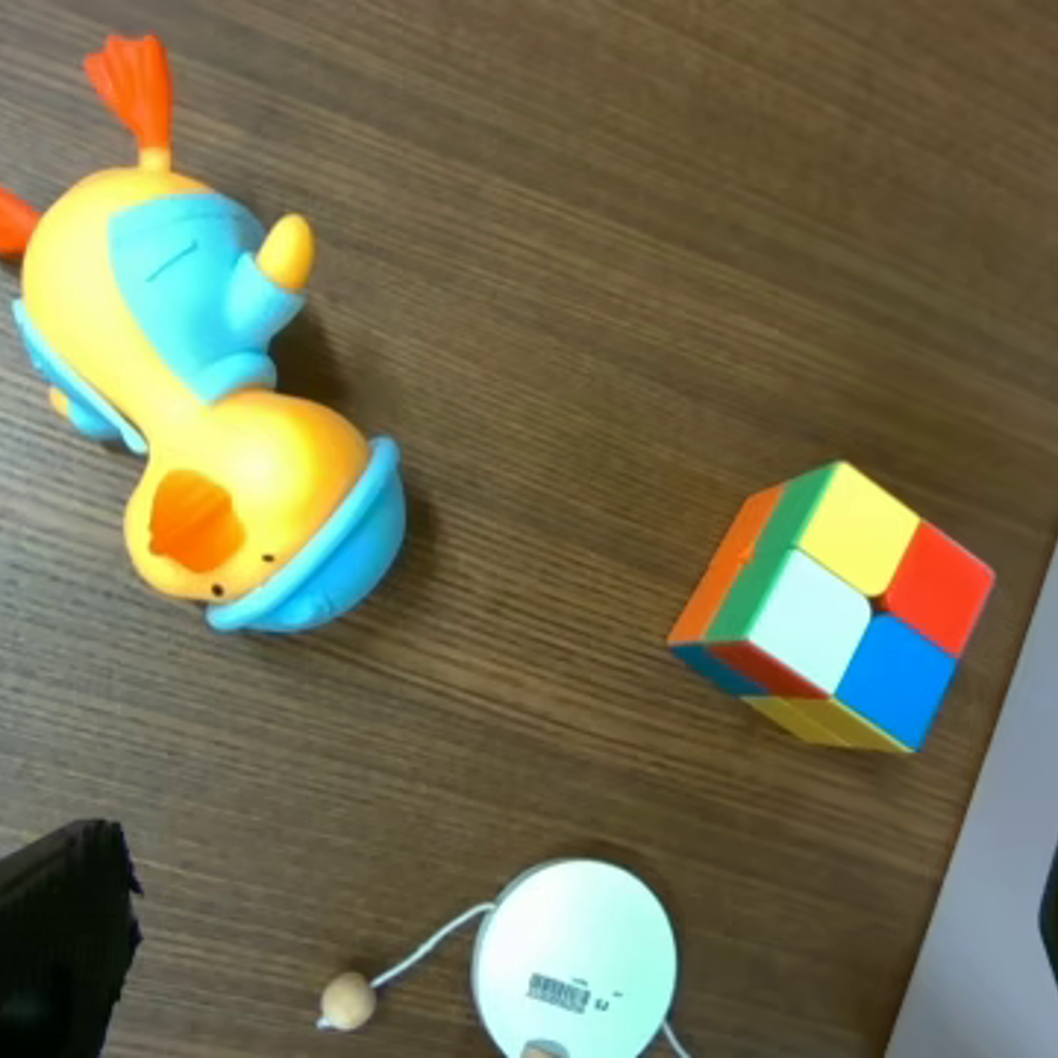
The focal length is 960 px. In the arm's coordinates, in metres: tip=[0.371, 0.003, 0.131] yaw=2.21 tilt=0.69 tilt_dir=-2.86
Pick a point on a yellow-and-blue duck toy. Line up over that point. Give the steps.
Yellow-and-blue duck toy: at (268, 512)
Where the gripper would land: (423, 770)
Gap right in the image ≈ -0.037 m
Gap up in the image ≈ 0.052 m
Image right, in the arm's axes = (cos(yaw), sin(yaw)) = (cos(2.21), sin(2.21)) = (-0.597, 0.803)
Image up, in the arm's axes = (-sin(yaw), cos(yaw)) = (-0.803, -0.597)
Move = gap right × image right + gap up × image up = -0.037 × (-0.597, 0.803) + 0.052 × (-0.803, -0.597) = (-0.020, -0.061) m
New position = tip + move = (0.371, 0.003) + (-0.020, -0.061) = (0.351, -0.058) m
Distance to move = √((-0.020)² + (-0.061)²) = 0.064 m
Already lined up (within 0.02 m)? 0.064 ≥ 0.02, so no
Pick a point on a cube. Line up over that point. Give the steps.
Cube: at (836, 603)
Where the gripper would land: (423, 770)
Gap right in the image ≈ 0.085 m
Gap up in the image ≈ 0.039 m
Image right, in the arm's axes = (cos(yaw), sin(yaw)) = (cos(2.21), sin(2.21)) = (-0.597, 0.803)
Image up, in the arm's axes = (-sin(yaw), cos(yaw)) = (-0.803, -0.597)
Move = gap right × image right + gap up × image up = 0.085 × (-0.597, 0.803) + 0.039 × (-0.803, -0.597) = (-0.082, 0.045) m
New position = tip + move = (0.371, 0.003) + (-0.082, 0.045) = (0.289, 0.048) m
Distance to move = √((-0.082)² + 0.045²) = 0.094 m
Already lined up (within 0.02 m)? 0.094 ≥ 0.02, so no
